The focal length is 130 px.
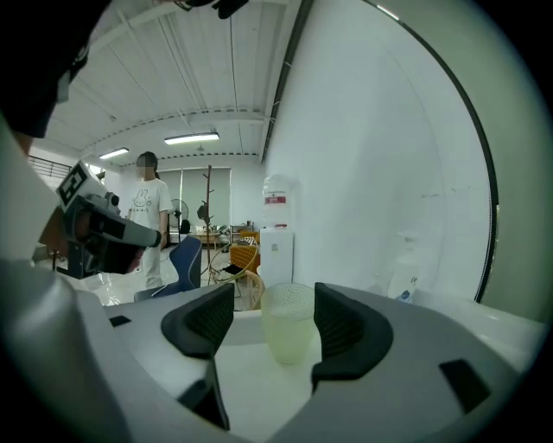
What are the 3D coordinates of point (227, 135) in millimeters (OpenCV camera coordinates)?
(-1157, -1964, 2647)

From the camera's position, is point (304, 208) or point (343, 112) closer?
point (343, 112)

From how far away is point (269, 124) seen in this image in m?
2.215

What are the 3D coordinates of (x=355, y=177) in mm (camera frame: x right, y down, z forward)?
(285, -150, 420)

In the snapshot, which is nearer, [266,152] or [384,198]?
[384,198]

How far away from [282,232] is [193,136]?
8.277 ft

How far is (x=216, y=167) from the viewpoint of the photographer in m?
3.645

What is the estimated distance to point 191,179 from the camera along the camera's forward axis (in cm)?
358.4

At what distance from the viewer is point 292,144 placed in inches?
45.01

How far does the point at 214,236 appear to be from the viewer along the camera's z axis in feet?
11.561

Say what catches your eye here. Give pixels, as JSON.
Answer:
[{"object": "cup", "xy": [287, 323]}]

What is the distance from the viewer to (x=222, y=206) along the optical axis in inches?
150.69

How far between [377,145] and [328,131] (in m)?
0.331

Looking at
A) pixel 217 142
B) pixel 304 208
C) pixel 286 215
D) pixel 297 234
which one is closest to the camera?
pixel 304 208

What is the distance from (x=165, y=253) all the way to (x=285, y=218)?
11.420 ft

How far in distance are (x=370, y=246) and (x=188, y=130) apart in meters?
3.334

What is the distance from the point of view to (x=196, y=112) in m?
1.729

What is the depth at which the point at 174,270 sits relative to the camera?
2.035 metres
